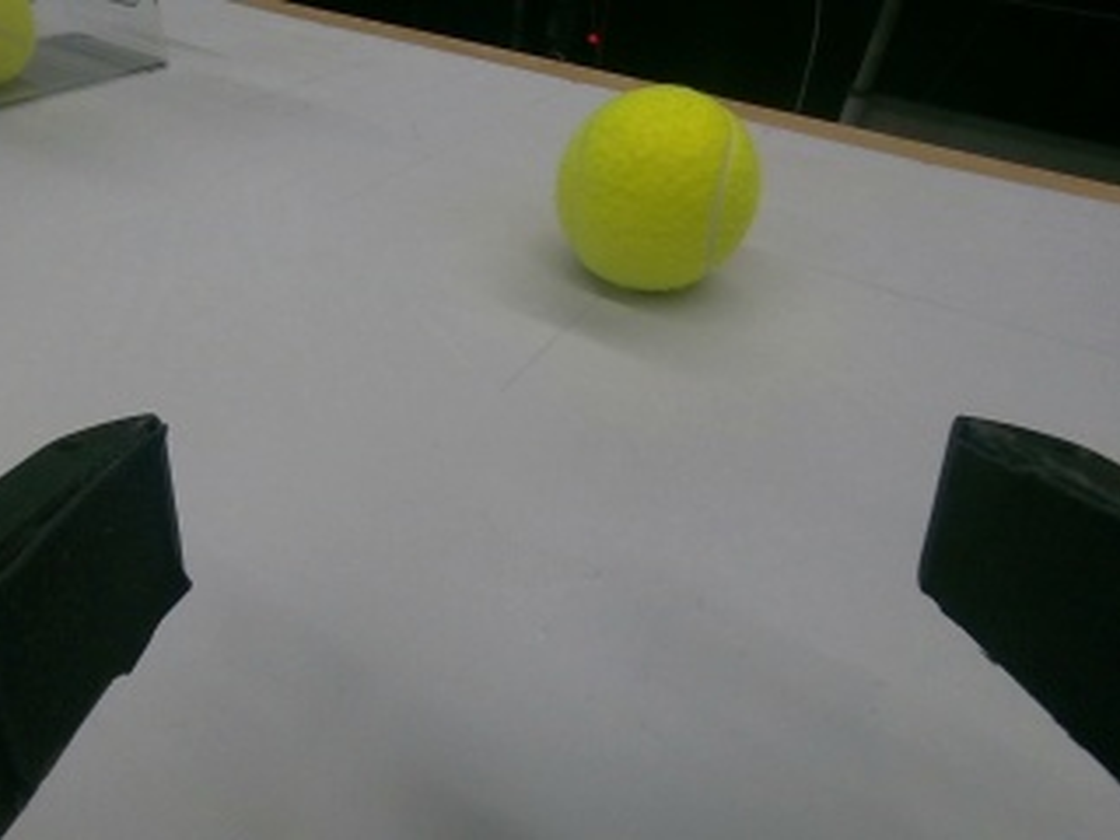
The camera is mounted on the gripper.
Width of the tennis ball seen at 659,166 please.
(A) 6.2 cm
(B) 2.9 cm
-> A
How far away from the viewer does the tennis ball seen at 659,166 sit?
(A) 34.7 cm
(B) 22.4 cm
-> B
